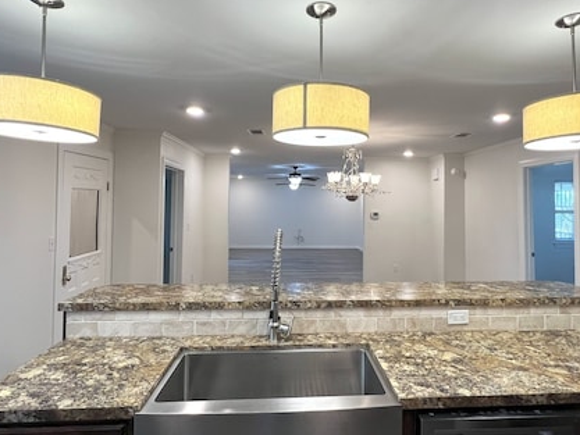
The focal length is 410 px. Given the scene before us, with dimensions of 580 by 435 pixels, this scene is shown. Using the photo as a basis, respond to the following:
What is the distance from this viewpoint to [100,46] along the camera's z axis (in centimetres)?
216

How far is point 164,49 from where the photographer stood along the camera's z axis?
2.17 metres

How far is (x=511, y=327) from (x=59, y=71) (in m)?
2.95

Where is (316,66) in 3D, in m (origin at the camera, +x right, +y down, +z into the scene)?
(0.16, -0.91, 2.36)

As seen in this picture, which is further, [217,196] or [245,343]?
[217,196]

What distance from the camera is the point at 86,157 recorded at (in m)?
3.95

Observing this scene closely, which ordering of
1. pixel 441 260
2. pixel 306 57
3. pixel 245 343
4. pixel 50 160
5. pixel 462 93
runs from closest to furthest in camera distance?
pixel 245 343 < pixel 306 57 < pixel 462 93 < pixel 50 160 < pixel 441 260

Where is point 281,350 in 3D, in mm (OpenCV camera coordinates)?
(-28, 552, 1742)

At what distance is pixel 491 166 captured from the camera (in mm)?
5426

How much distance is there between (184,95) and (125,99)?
0.51 m

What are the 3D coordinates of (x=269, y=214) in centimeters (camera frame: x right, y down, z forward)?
(-61, -12, 1281)

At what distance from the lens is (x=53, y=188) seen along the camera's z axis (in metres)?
3.47

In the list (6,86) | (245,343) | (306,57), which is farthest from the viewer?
(306,57)

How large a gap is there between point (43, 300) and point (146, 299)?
1983 millimetres

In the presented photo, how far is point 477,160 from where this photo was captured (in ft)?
19.0

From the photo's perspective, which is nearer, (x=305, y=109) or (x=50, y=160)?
(x=305, y=109)

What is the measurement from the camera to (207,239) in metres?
6.91

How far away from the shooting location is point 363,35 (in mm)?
1910

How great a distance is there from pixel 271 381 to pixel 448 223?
5283 mm

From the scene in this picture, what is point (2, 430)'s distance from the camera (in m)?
1.24

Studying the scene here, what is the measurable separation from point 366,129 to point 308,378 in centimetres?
107

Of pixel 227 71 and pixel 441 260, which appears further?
pixel 441 260

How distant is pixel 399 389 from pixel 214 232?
5862mm
